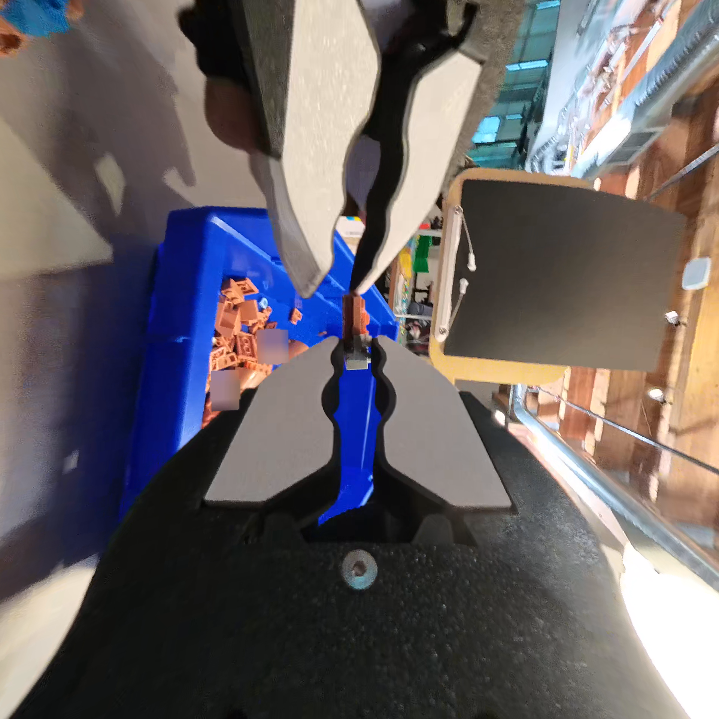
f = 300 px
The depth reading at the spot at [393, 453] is 75 millimetres.
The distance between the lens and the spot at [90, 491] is 153 millimetres.
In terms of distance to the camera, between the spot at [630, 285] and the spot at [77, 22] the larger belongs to the spot at [630, 285].
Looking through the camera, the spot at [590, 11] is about 4648 millimetres away.
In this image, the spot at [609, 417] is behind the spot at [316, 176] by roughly 3793 millimetres.
